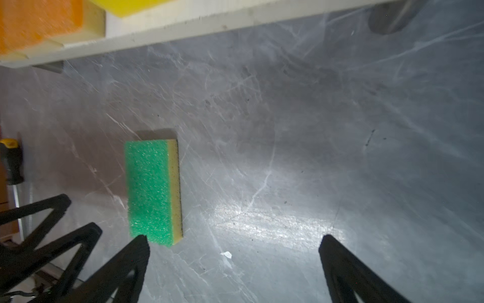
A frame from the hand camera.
Tell me how far into the scene the green-topped sponge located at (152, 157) sits, measured from the camera. Answer: Approximately 19.7 centimetres.
In image terms, is the green-topped sponge left of the end effector? Return a boolean. Answer: True
